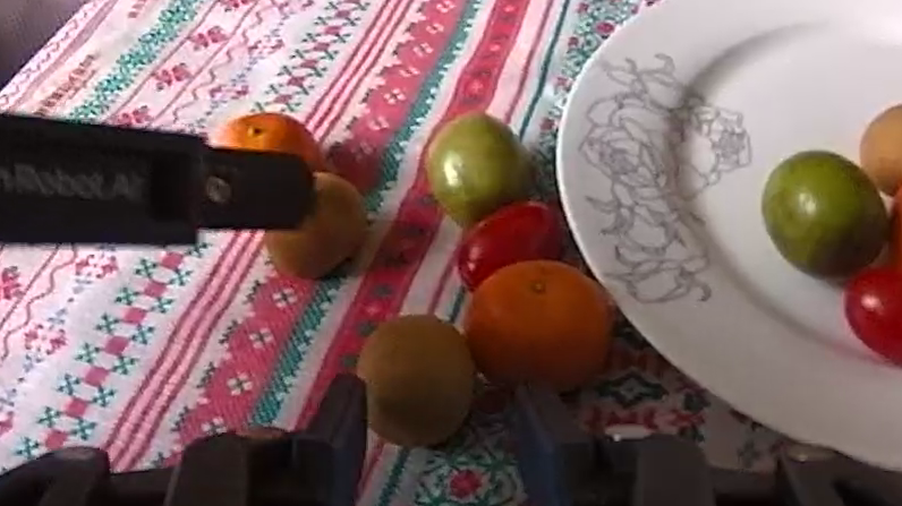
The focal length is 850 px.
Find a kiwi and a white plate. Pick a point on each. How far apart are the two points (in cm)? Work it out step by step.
Kiwi: pixel (416, 368), depth ≈ 17.5 cm
White plate: pixel (742, 71), depth ≈ 25.9 cm
Gap in the image plane ≈ 12.9 cm
Depth gap = 25.9 - 17.5 = 8.4 cm
Straight-line distance = sqrt(gap in the image plane^2 + depth gap^2) = sqrt(12.9^2 + 8.4^2) = 15.4 cm
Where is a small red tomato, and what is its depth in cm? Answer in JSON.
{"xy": [900, 323], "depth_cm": 16.7}
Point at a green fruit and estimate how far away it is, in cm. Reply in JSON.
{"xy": [825, 209], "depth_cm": 18.0}
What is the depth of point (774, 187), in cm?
19.2
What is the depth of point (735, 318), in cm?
18.6
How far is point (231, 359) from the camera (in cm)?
21.7
